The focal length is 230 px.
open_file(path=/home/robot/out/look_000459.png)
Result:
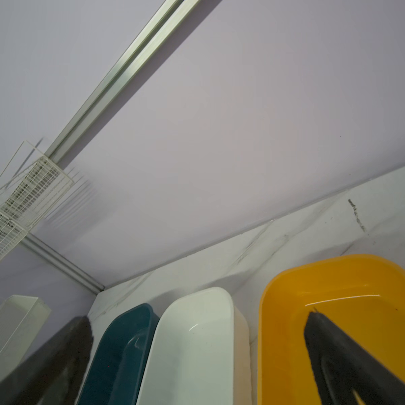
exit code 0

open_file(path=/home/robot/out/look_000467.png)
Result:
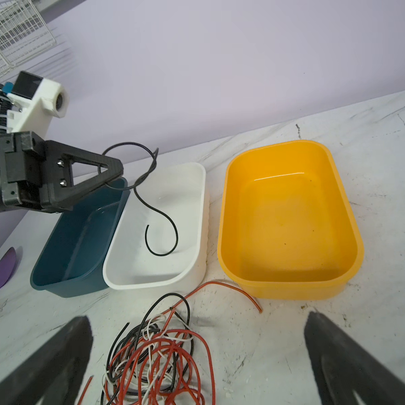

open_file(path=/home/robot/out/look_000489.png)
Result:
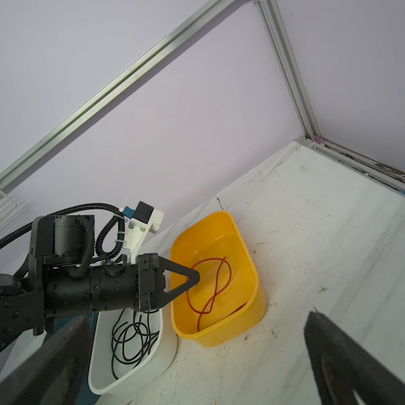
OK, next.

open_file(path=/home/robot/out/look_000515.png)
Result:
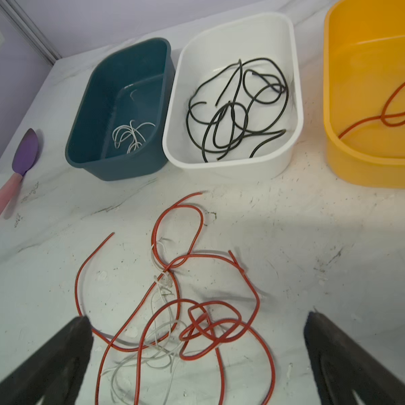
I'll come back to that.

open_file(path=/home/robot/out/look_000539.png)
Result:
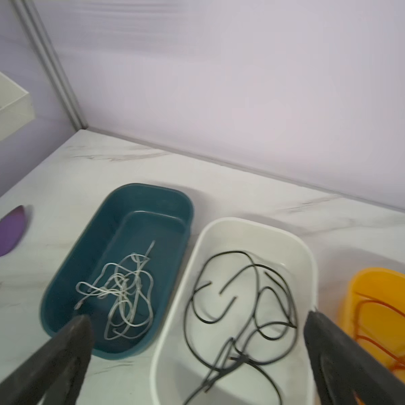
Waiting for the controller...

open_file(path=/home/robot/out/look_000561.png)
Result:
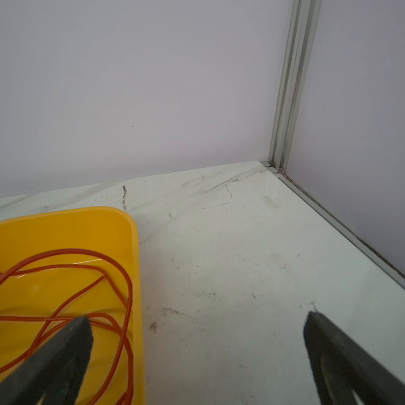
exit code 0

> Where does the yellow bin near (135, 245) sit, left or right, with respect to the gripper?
left
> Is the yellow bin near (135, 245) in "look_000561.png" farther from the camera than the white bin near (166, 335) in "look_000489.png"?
no
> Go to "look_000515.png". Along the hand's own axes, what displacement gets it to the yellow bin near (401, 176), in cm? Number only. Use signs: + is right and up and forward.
19, 1, 13
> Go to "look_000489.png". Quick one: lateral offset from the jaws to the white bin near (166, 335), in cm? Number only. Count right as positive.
-5
